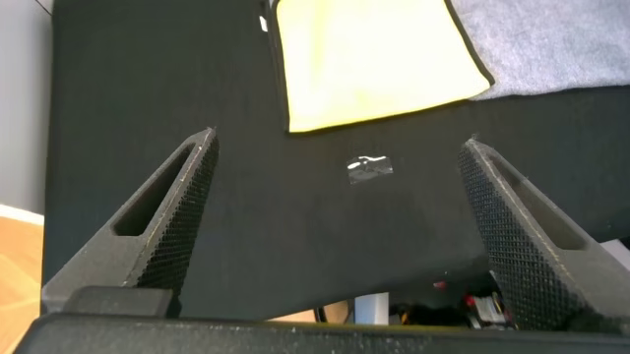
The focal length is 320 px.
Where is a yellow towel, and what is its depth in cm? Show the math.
Location: (379, 63)
Opposite edges: (284, 67), (465, 45)
Apparent size = √((465 - 284)² + (67 - 45)²) = 182 px
Actual size ≈ 28.3 cm
Distance from the camera = focal length × actual size / apparent size = 320 × 28.3 / 182 = 49.8 cm
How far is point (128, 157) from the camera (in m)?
0.442
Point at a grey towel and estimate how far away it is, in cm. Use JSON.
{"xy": [552, 44], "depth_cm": 49.6}
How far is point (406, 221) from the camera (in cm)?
40.4
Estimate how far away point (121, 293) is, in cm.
6.1
